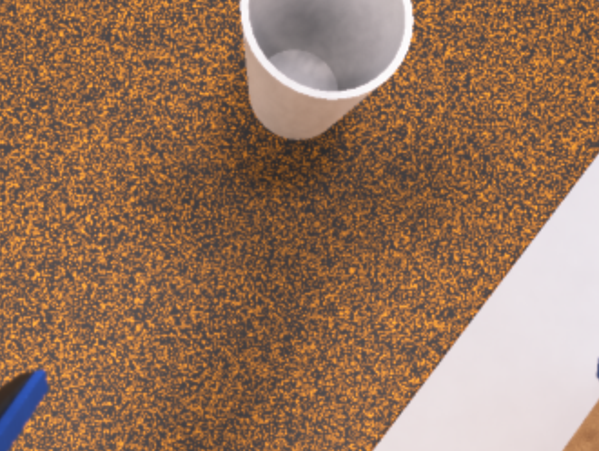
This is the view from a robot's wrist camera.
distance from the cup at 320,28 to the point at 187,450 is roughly 22.7 centimeters
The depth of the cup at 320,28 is 43.4 centimeters.
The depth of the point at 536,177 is 47.2 centimeters.
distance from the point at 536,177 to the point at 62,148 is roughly 25.9 centimeters
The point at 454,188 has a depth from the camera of 46.4 centimeters.
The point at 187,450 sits 42.2 centimeters from the camera.
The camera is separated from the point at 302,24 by 43.4 centimeters.
